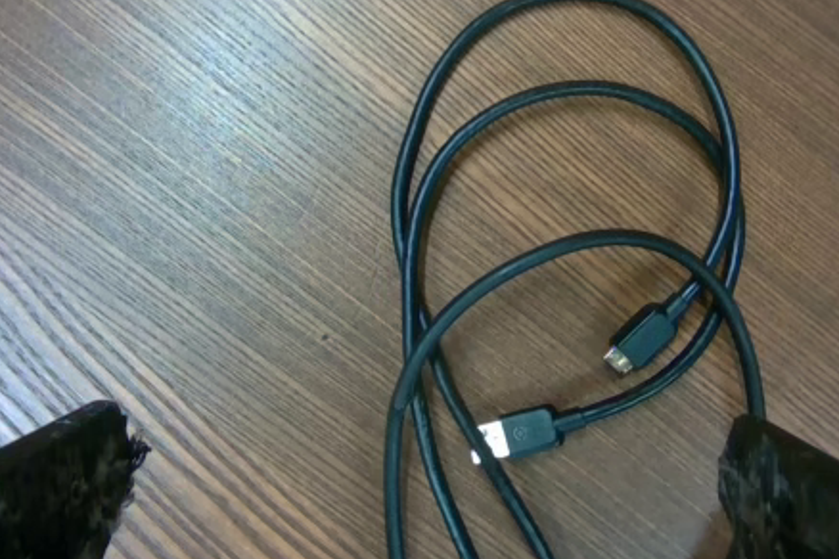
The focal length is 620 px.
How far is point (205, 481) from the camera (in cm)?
21.3
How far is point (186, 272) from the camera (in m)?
0.22
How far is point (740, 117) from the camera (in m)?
0.24
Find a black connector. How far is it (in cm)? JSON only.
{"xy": [644, 335], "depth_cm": 21.8}
